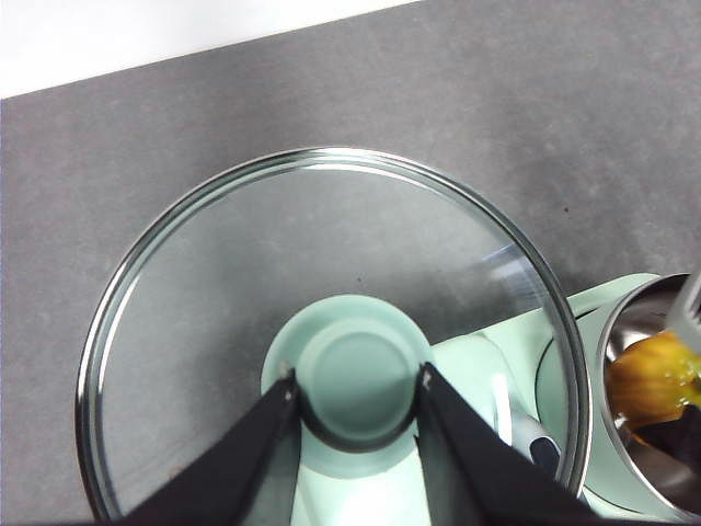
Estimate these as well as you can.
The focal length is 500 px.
The surface at (245, 492): less than 3 cm from camera? Write 1 for yes and 0 for no.
0

Let me know the depth of the surface at (661, 68). [centimeters]
About 57.4 cm.

Which is further off, the surface at (636, 334) or the surface at (251, 129)?
The surface at (251, 129).

Tell me the distance from the viewpoint to the surface at (583, 66). [centimeters]
About 56.5 cm.

Where along the depth axis is the surface at (653, 42), counting from the camera, in centimeters?
About 58.7 cm.

